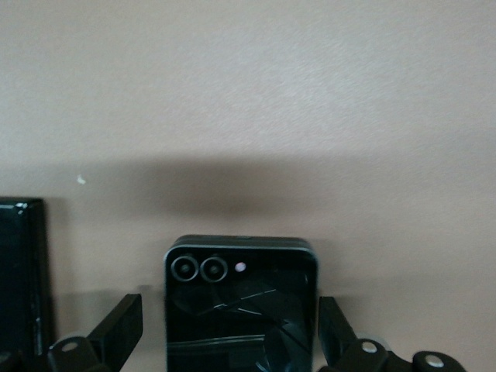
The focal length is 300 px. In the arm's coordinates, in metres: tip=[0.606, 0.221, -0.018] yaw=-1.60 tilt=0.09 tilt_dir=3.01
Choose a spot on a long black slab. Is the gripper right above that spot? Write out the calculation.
Long black slab: at (19, 279)
Where the gripper would land: (231, 302)
Gap right in the picture ≈ -0.098 m
Gap up in the picture ≈ 0.025 m
Picture right, in the arm's axes = (cos(yaw), sin(yaw)) = (cos(-1.60), sin(-1.60)) = (-0.029, -1.000)
Picture up, in the arm's axes = (-sin(yaw), cos(yaw)) = (1.000, -0.029)
Move = gap right × picture right + gap up × picture up = -0.098 × (-0.029, -1.000) + 0.025 × (1.000, -0.029) = (0.028, 0.097) m
Target = tip + move = (0.606, 0.221) + (0.028, 0.097) = (0.634, 0.318) m
Distance to move = √(0.028² + 0.097²) = 0.101 m
Lined up (within 0.02 m)? 0.101 ≥ 0.02, so no
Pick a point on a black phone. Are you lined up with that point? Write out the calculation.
Black phone: at (241, 306)
Where the gripper would land: (231, 302)
Gap right in the picture ≈ 0.007 m
Gap up in the picture ≈ 0.011 m
Picture right, in the arm's axes = (cos(yaw), sin(yaw)) = (cos(-1.60), sin(-1.60)) = (-0.029, -1.000)
Picture up, in the arm's axes = (-sin(yaw), cos(yaw)) = (1.000, -0.029)
Move = gap right × picture right + gap up × picture up = 0.007 × (-0.029, -1.000) + 0.011 × (1.000, -0.029) = (0.011, -0.007) m
Target = tip + move = (0.606, 0.221) + (0.011, -0.007) = (0.617, 0.214) m
Distance to move = √(0.011² + (-0.007)²) = 0.013 m
Lined up (within 0.02 m)? 0.013 < 0.02, so yes
